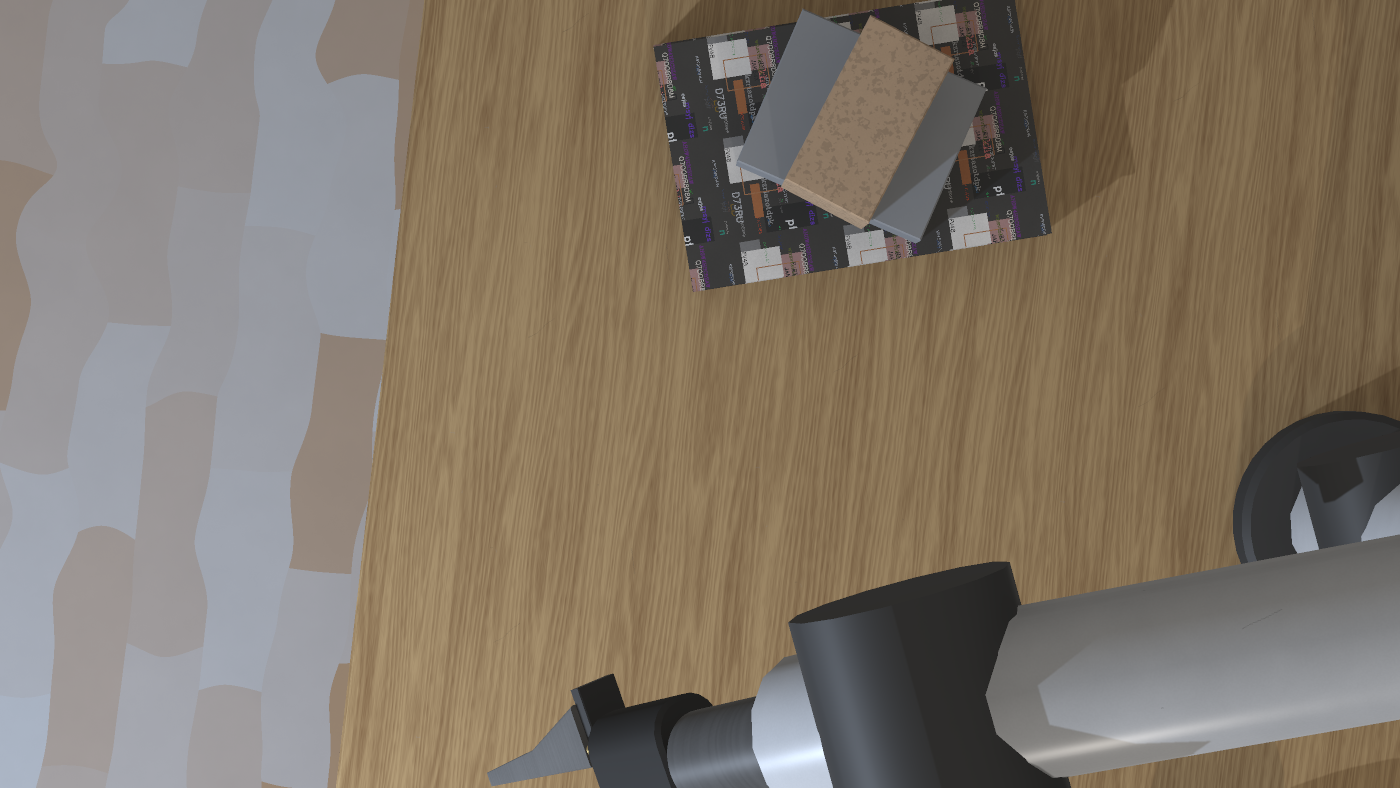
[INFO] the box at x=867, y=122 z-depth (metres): 1.5
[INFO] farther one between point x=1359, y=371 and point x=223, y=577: point x=223, y=577
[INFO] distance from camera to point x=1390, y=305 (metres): 1.6
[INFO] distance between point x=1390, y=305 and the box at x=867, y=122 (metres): 0.3
